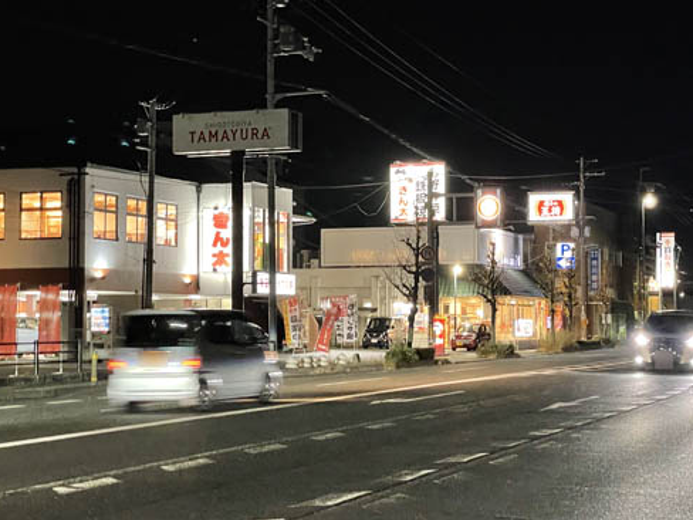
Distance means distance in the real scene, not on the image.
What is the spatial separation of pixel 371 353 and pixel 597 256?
88.2ft

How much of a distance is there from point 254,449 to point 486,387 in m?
12.1

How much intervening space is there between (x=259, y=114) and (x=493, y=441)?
20.9 meters

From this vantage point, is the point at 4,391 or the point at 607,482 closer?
the point at 607,482

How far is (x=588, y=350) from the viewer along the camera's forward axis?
56.5 metres

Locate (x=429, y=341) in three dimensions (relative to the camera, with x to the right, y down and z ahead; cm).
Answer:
(321, 315, 4066)

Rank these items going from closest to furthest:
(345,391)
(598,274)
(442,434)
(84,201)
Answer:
1. (442,434)
2. (345,391)
3. (84,201)
4. (598,274)

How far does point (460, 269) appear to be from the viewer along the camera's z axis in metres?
61.5

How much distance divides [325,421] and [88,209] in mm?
25993

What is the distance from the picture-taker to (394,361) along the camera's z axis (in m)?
36.6

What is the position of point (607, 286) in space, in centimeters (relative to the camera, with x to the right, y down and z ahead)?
(1884, 190, 7569)

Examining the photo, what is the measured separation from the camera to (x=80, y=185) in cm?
4045

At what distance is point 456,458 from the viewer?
41.8 ft

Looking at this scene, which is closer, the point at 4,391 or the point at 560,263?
the point at 4,391

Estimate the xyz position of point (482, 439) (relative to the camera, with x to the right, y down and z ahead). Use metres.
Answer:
(1.88, 2.49, 14.58)

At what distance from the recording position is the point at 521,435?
15.1 m

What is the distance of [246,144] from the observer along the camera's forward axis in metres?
33.8

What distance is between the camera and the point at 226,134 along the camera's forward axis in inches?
1347

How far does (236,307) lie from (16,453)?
1960cm

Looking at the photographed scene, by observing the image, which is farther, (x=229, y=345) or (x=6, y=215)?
(x=6, y=215)

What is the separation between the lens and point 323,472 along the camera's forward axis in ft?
38.1

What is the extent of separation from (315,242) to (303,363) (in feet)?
130

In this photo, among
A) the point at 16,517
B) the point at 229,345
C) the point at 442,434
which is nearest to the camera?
the point at 16,517
